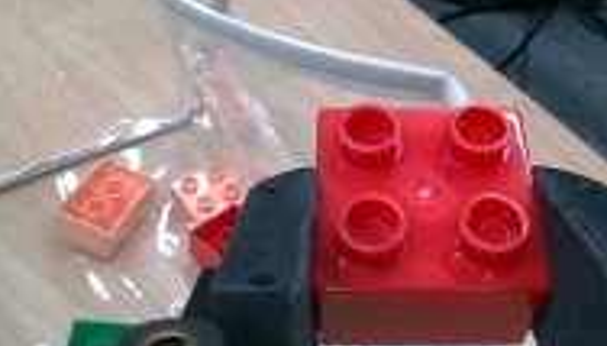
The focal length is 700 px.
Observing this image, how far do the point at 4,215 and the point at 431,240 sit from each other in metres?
0.342

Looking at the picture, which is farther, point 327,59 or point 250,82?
point 250,82

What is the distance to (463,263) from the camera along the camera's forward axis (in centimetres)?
9.1

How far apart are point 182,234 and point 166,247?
0.012m

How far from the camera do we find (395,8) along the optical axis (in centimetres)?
56.9

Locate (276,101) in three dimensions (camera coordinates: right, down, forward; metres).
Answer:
(-0.017, -0.048, 0.475)

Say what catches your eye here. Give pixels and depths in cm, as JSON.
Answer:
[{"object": "red brick", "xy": [424, 224], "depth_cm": 9.6}]

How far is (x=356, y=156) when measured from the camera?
10.4cm

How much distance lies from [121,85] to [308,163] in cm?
13.4

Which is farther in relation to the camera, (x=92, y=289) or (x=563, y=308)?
(x=92, y=289)

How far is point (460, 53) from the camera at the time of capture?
1.773 feet

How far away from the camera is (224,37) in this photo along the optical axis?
0.671 feet

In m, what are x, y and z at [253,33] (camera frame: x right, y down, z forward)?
(-0.013, -0.039, 0.198)

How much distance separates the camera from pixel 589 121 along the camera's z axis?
5.021ft

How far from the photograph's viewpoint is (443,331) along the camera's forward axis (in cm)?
9.4

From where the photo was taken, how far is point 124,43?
1.633ft

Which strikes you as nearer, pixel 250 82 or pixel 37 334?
pixel 37 334

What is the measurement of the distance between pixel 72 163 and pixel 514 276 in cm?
36.4
